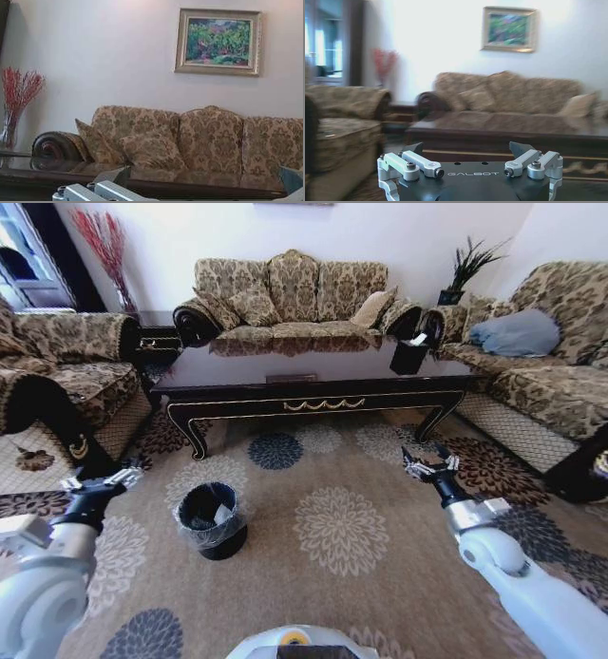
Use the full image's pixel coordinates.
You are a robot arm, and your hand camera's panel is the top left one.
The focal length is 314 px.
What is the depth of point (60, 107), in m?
3.049
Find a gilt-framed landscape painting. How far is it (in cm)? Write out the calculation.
Location: (219, 40)
Edge pixels: (177, 40), (262, 44)
Apparent size = sqrt((262 - 177)**2 + (44 - 40)**2) = 85 px
True size ~ 82.1 cm
Distance from the camera = focal length * true size / apparent size = 314 * 82.1 / 85 = 303.3 cm
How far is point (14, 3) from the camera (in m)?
3.304
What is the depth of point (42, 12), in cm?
325.8
